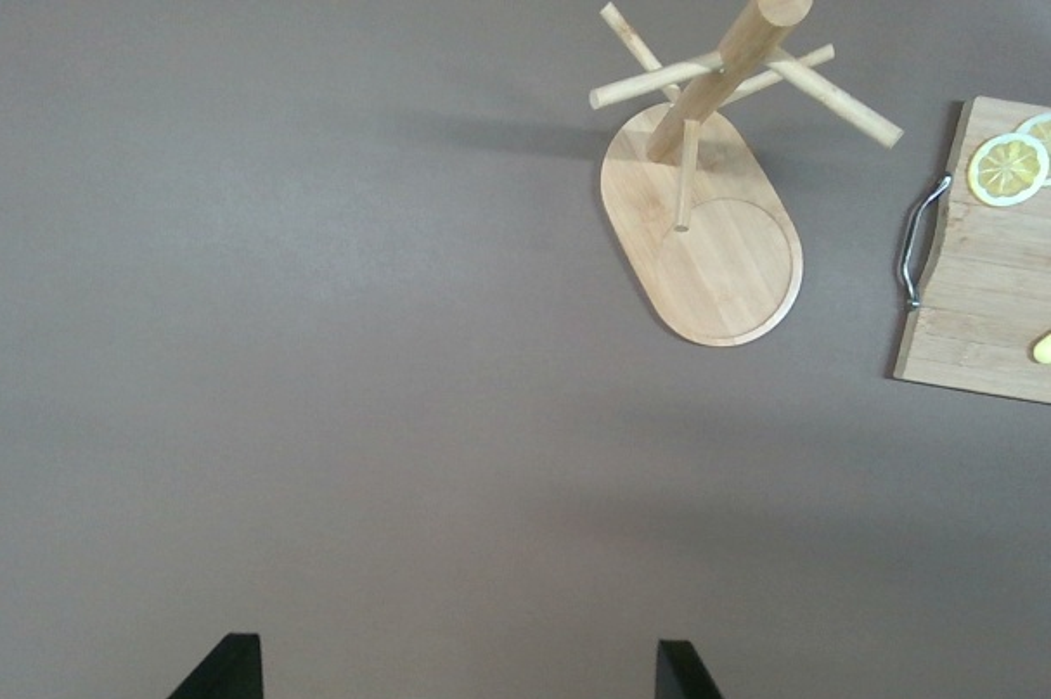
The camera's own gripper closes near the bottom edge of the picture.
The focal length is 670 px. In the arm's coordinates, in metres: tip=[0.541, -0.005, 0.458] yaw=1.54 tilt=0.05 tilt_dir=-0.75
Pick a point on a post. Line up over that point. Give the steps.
Post: pixel (745, 56)
Spot straight below the gripper: (507, 427)
Offset right in the picture ≈ 0.130 m
Offset up in the picture ≈ 0.220 m
Picture right, in the arm's axes = (cos(yaw), sin(yaw)) = (cos(1.54), sin(1.54)) = (0.031, 1.000)
Picture up, in the arm's axes = (-sin(yaw), cos(yaw)) = (-1.000, 0.031)
Move = offset right · picture right + offset up · picture up = 0.130 · (0.031, 1.000) + 0.220 · (-1.000, 0.031) = (-0.216, 0.137) m
Target = tip + move = (0.541, -0.005) + (-0.216, 0.137) = (0.325, 0.132) m
Distance to move = √((-0.216)² + 0.137²) = 0.256 m
Already lined up (within 0.02 m)? 0.256 ≥ 0.02, so no
